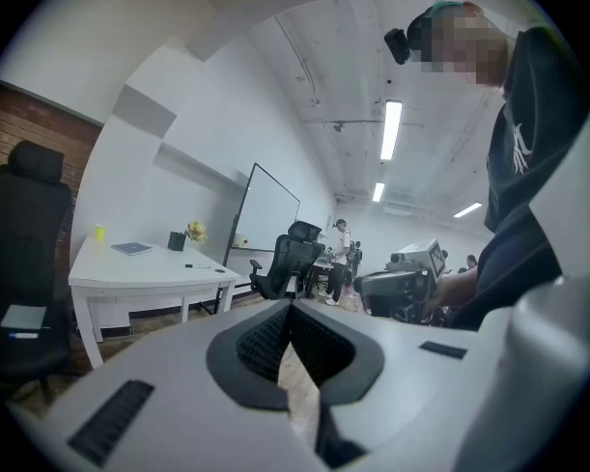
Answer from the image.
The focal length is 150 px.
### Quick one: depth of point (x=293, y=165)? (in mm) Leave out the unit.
2358

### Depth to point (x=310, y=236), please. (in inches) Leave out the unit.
51.9

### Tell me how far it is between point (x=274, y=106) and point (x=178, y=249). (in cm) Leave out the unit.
208.5

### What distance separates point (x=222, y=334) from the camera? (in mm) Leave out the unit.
56

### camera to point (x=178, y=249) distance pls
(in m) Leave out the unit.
0.853

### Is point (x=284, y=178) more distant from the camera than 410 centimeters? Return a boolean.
false

